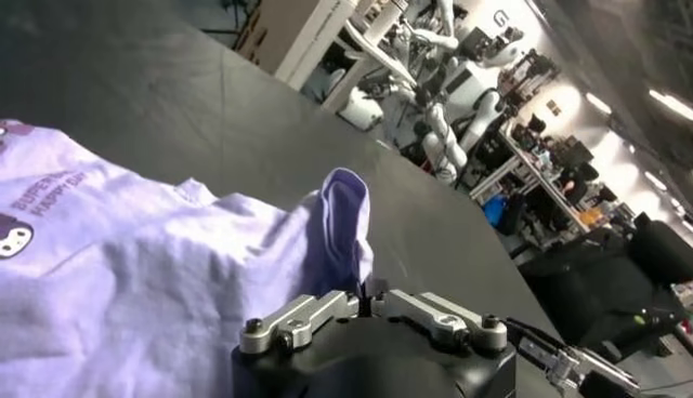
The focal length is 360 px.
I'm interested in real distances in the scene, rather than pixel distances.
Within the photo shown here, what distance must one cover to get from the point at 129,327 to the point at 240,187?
0.165 metres

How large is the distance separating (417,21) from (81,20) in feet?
9.231

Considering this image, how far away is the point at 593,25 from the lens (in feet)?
19.115

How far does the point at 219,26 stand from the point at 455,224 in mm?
2641

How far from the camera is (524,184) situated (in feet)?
13.371

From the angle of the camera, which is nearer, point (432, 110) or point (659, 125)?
point (432, 110)

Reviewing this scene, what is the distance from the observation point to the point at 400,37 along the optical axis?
255.8cm

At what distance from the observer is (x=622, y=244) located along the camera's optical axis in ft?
5.246

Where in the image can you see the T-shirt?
(344, 223)

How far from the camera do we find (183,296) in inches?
9.55

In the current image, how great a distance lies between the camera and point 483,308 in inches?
20.41

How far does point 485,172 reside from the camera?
415.0cm

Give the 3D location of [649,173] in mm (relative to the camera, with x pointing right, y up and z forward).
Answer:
(4326, 378, 5035)

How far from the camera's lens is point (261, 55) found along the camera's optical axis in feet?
4.762

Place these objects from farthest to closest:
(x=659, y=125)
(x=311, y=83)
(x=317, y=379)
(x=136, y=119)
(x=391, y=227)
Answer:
(x=659, y=125) → (x=311, y=83) → (x=391, y=227) → (x=136, y=119) → (x=317, y=379)

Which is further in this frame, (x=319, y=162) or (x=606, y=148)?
(x=606, y=148)

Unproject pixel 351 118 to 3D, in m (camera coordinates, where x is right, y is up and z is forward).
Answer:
(0.035, 0.682, 2.972)

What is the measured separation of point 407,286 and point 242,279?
225mm
